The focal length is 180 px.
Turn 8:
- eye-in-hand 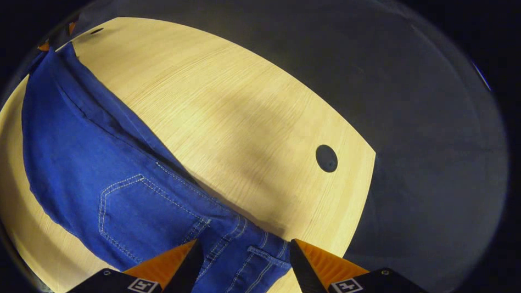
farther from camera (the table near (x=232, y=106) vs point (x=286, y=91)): point (x=286, y=91)
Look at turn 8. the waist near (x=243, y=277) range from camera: 0.17 meters
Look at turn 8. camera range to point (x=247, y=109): 0.30 meters
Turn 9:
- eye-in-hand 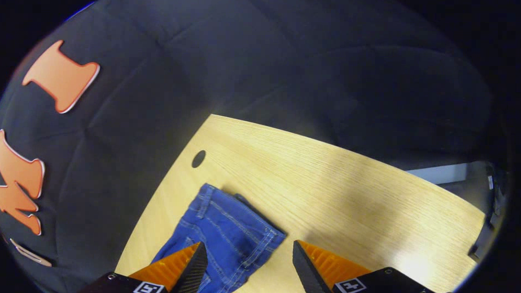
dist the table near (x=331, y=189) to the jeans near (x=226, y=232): 0.15 meters
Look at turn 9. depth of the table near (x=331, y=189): 0.19 meters
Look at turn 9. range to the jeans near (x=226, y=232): 0.21 meters
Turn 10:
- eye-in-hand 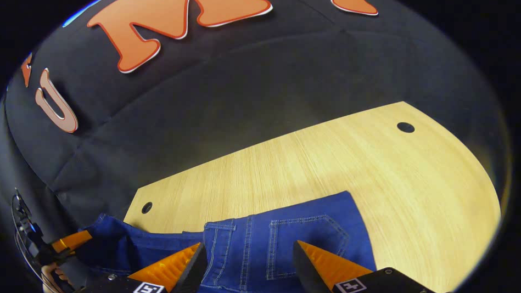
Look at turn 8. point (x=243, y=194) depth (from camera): 0.23 meters
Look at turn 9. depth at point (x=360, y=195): 0.16 meters
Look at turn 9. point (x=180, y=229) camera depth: 0.26 meters
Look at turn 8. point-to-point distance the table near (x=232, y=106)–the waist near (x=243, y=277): 0.30 meters
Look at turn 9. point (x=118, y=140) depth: 0.42 meters
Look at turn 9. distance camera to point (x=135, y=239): 0.44 meters
